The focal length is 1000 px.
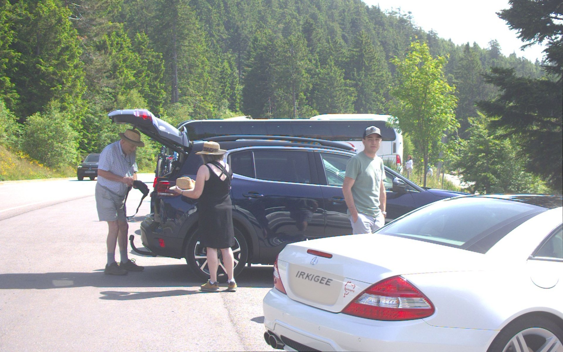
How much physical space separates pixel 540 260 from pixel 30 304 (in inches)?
220

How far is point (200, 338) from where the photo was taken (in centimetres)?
817

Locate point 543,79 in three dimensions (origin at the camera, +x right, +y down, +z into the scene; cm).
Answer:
(594, -207, 2262)

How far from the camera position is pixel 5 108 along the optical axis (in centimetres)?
6528

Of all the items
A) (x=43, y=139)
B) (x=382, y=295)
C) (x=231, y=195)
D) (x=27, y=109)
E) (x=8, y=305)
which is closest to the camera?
(x=382, y=295)

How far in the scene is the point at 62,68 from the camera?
260ft

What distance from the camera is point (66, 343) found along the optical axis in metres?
8.09

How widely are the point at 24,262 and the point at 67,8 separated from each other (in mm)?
69391

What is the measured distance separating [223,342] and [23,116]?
2712 inches

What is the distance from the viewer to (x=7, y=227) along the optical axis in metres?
18.5

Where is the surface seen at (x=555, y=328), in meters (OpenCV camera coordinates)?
(1.53, 0.87, 5.59)

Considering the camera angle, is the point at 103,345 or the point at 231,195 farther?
the point at 231,195

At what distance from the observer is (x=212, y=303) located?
986 cm

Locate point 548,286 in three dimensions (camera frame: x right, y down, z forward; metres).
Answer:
(1.50, 0.63, 5.61)

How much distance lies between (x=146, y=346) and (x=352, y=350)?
2.79m

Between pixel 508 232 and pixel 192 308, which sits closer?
pixel 508 232

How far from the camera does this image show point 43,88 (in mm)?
79212

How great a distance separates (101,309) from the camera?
9515mm

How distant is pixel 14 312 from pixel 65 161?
2644 inches

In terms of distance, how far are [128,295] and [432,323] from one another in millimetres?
5650

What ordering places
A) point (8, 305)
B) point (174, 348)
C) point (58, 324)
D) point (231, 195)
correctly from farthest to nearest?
point (231, 195) > point (8, 305) > point (58, 324) > point (174, 348)

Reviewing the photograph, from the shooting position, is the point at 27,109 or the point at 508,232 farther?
the point at 27,109

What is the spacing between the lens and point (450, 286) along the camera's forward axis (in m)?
5.43
